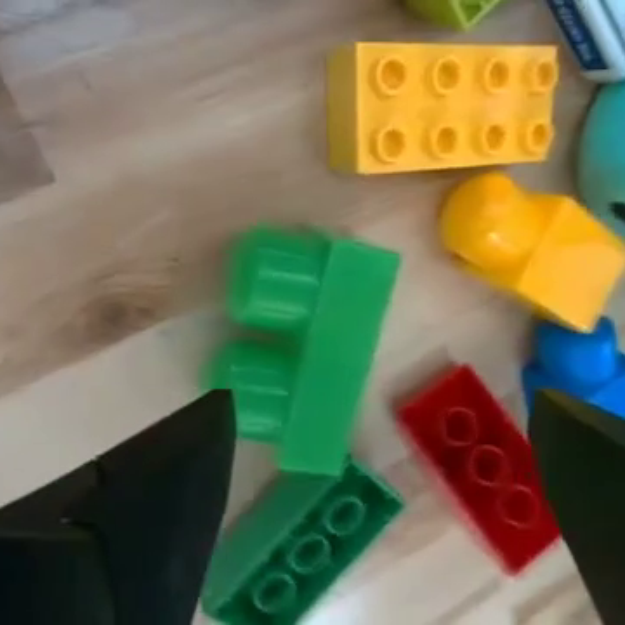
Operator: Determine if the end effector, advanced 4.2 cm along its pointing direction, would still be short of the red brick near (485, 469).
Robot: Yep
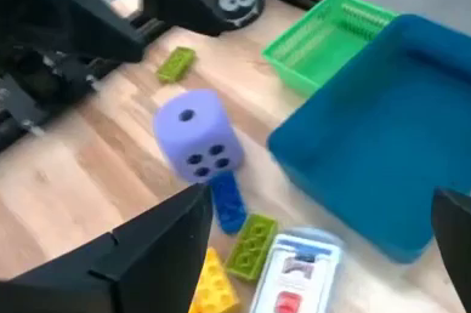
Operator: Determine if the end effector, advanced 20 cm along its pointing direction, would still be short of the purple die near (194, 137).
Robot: Yep
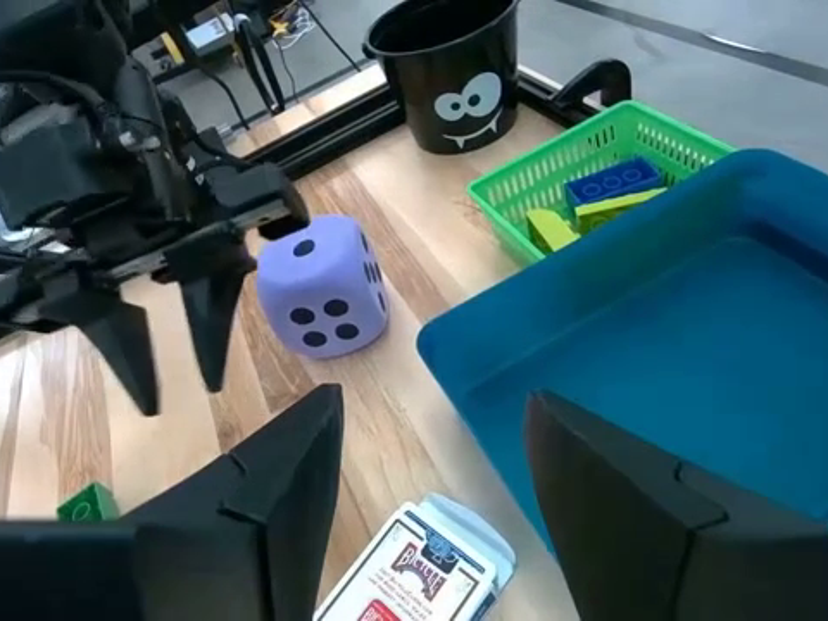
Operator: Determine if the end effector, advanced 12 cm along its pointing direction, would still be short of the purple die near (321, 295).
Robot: Yep
